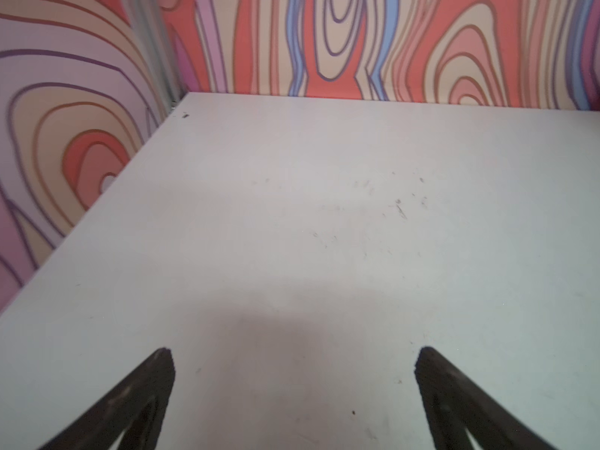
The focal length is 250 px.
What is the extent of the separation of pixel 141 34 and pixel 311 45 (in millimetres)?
245

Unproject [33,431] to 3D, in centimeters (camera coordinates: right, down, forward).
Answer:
(-15.5, 11.3, 14.2)

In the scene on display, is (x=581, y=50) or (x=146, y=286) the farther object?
(x=581, y=50)

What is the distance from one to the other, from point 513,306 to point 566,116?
320 millimetres

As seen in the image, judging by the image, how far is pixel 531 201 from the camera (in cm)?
25.3

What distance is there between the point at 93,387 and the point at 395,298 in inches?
8.26

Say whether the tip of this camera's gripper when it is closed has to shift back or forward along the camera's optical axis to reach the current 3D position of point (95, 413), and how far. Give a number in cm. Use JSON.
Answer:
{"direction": "back", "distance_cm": 3.5}

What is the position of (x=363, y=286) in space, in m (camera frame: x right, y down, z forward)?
(0.049, 0.045, 0.198)

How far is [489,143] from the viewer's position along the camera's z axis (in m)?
0.31

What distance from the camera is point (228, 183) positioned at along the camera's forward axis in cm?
26.9

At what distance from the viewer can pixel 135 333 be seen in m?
0.17

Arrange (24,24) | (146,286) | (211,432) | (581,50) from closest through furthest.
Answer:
(211,432) → (146,286) → (24,24) → (581,50)

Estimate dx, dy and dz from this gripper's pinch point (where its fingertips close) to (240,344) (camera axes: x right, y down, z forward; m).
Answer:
(-0.038, 0.027, 0.076)

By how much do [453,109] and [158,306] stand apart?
0.42 meters

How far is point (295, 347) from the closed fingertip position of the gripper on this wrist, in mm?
80

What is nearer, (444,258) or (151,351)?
(151,351)

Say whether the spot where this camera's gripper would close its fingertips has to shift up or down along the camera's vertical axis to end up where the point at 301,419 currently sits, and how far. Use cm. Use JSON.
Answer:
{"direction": "down", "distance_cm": 5.6}

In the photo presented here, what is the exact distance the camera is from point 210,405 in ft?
0.49

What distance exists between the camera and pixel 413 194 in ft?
0.85

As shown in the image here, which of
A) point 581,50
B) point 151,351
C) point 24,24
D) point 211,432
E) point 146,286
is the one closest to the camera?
point 211,432

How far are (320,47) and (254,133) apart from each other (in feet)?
0.54

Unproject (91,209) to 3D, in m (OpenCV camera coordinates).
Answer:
(-0.210, -0.014, 0.246)

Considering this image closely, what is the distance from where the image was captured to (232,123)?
342mm

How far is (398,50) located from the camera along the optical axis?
36.0 cm

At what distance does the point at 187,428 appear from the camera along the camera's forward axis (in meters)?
0.14

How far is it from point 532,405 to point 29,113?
0.45 metres
